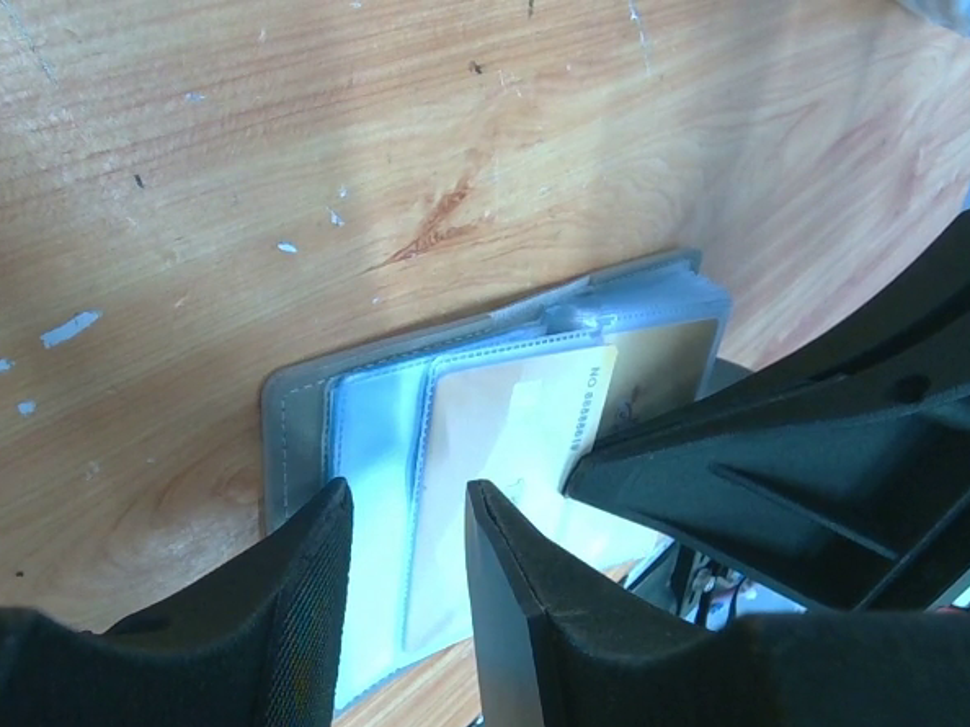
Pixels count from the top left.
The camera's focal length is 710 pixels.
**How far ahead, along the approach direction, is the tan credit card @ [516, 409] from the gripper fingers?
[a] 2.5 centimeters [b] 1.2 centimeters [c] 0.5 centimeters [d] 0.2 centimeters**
[a]

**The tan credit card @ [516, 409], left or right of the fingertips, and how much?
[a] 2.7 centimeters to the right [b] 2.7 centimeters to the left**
[a]

